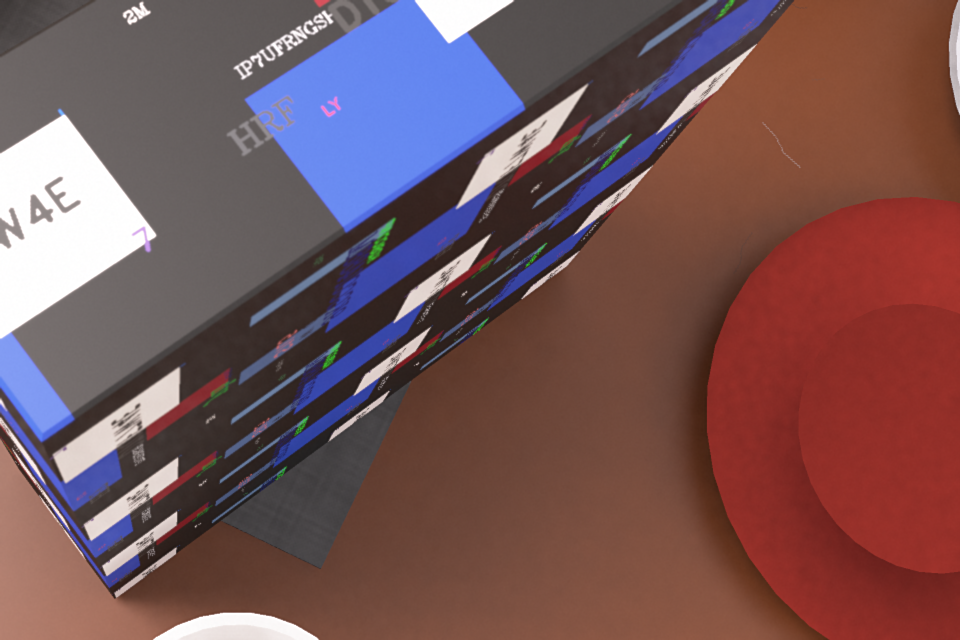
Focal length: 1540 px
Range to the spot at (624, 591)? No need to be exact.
Around 21 inches.

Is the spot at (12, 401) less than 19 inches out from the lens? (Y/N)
Y.

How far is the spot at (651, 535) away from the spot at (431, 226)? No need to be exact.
Around 11 inches.

